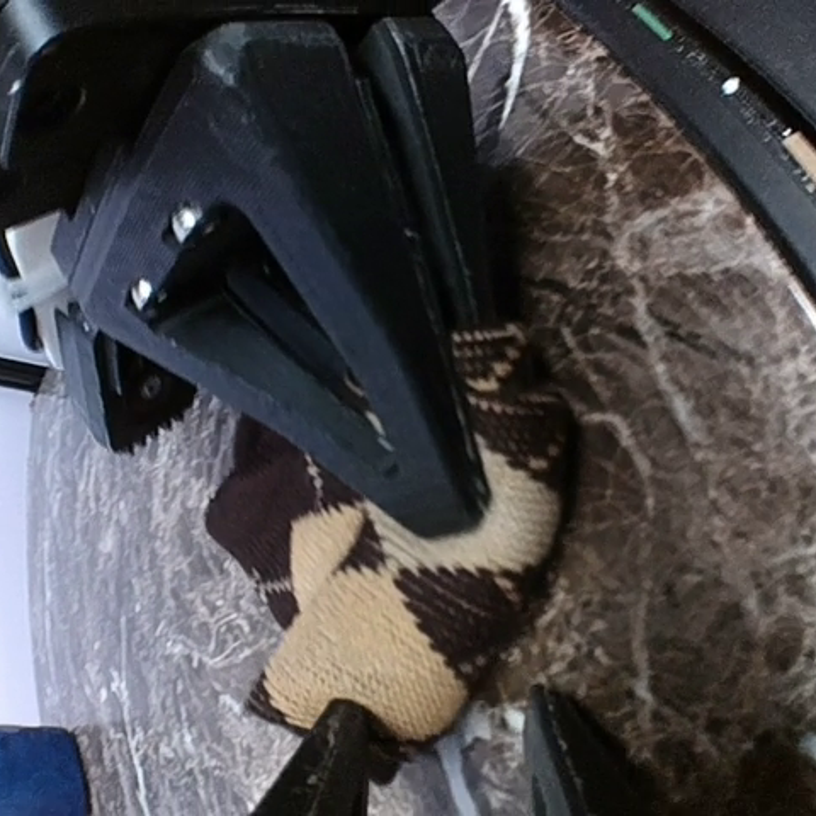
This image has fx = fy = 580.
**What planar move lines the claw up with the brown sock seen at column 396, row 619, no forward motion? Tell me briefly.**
0.008 metres to the left and 0.013 metres up, roughly.

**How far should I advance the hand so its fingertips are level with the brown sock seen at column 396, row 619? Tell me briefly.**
0.010 metres along the approach axis.

